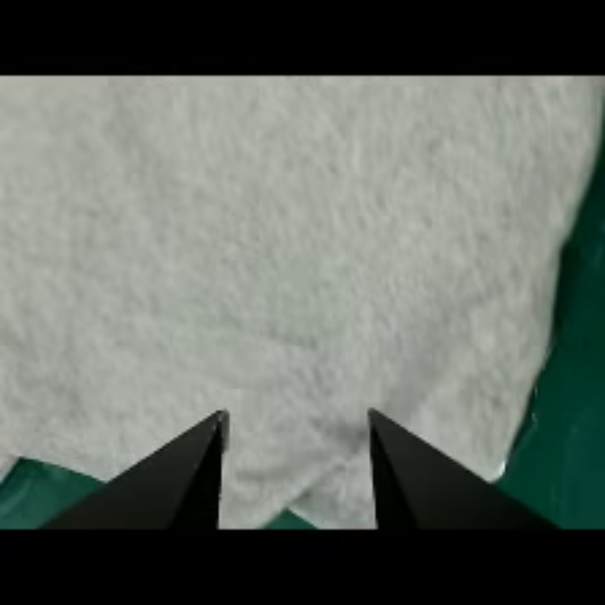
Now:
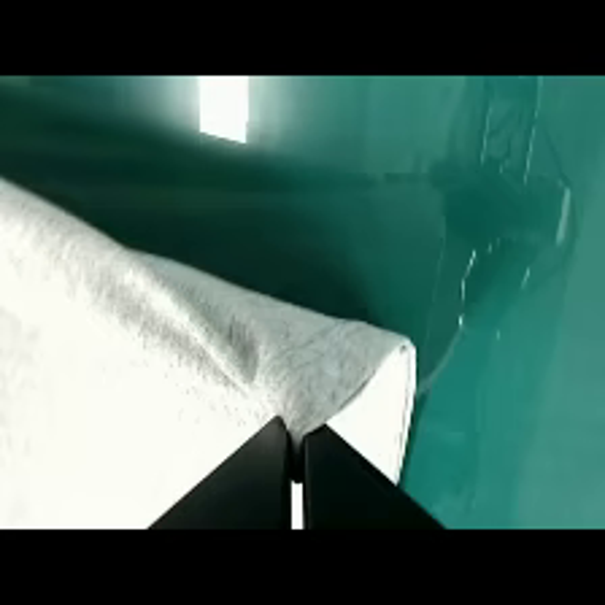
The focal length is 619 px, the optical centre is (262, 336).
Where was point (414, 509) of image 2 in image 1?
on the gripper
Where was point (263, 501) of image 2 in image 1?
on the gripper
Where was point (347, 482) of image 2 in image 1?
on the gripper
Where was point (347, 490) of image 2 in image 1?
on the gripper
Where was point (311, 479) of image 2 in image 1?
on the gripper
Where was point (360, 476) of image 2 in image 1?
on the gripper
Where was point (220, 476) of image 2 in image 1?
on the gripper
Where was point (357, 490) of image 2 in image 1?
on the gripper
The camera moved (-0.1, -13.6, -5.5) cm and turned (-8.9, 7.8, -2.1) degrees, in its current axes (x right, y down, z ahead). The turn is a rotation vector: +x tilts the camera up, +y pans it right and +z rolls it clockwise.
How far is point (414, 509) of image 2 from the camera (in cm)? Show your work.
In image 1: it moves with the camera, so can't triangulate
Estimated depth ≈ 11.3 cm
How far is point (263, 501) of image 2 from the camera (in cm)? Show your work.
In image 1: it moves with the camera, so can't triangulate
Estimated depth ≈ 11.3 cm
